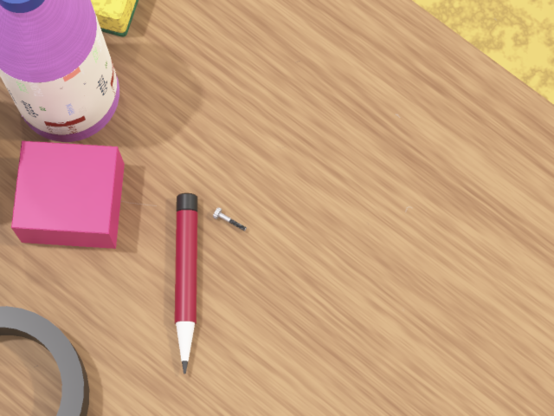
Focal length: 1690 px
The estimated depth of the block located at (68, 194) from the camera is 1.000 m.
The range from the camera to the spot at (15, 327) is 0.991 m.
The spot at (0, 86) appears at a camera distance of 1.058 m.
